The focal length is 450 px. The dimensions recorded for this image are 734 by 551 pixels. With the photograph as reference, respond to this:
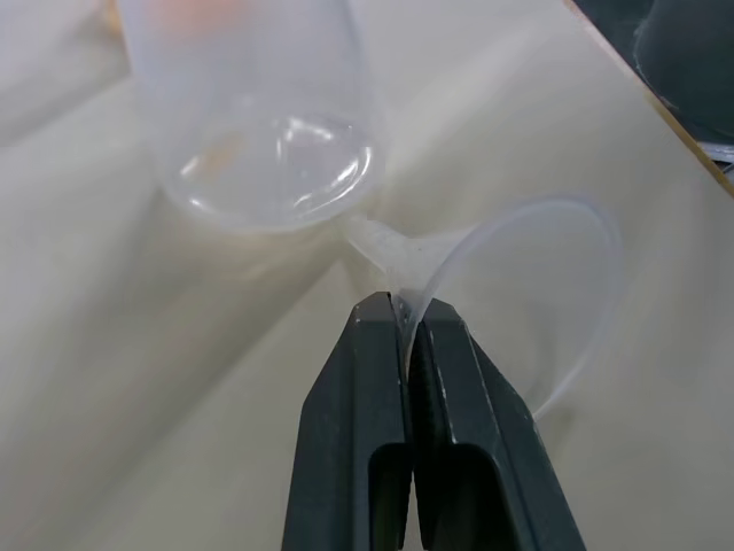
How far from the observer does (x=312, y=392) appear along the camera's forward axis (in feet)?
0.217

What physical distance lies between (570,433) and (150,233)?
0.493ft

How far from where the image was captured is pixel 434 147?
18.4 centimetres

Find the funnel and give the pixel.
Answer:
(522, 293)

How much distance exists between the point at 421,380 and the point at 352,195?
0.338 feet

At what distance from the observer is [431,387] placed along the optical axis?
0.065 meters

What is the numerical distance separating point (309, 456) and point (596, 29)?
282mm

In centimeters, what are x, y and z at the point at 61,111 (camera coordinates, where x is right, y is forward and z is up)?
(-12.8, 18.3, 6.9)

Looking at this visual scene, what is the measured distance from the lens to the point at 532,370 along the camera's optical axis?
0.376 feet

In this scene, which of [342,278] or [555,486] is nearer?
[555,486]

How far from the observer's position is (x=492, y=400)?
64 mm

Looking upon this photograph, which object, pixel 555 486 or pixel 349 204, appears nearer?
pixel 555 486

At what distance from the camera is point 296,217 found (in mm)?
155

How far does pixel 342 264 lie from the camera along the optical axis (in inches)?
5.87

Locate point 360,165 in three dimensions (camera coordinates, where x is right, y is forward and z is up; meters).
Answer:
(-0.002, 0.166, 0.041)

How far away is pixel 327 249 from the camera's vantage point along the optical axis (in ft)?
0.500
